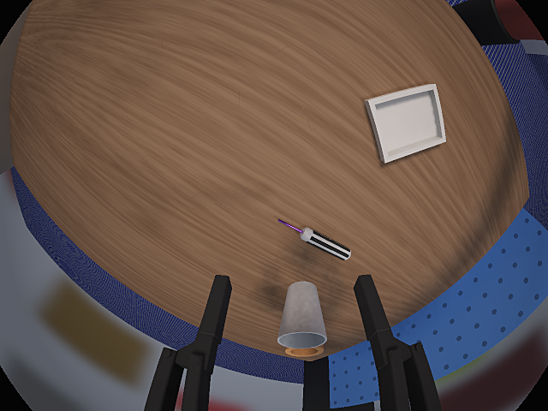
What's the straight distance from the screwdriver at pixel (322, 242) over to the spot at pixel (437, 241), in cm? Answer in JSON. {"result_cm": 21.7}
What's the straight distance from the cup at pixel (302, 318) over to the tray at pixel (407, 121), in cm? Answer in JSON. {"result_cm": 28.1}
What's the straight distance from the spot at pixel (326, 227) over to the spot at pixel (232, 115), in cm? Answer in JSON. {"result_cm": 17.9}
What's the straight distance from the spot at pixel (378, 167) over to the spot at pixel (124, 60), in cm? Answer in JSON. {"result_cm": 35.2}
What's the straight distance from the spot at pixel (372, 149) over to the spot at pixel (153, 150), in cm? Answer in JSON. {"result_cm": 26.7}
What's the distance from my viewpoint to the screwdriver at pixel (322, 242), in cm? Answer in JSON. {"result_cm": 24.2}
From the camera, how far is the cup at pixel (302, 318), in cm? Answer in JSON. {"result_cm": 24.1}
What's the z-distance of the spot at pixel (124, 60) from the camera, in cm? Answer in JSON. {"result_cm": 15.4}
